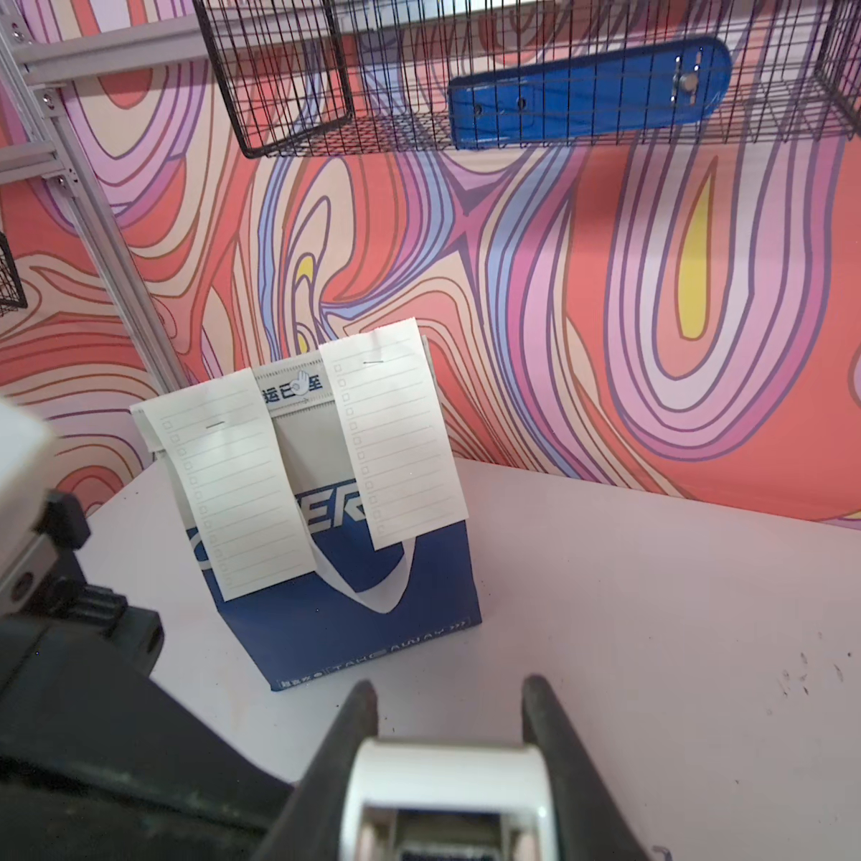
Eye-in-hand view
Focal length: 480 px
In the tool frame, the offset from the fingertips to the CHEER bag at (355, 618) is 8.6 cm left, 22.3 cm down and 23.2 cm forward.
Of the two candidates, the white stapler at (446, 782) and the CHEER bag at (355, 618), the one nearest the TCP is the white stapler.
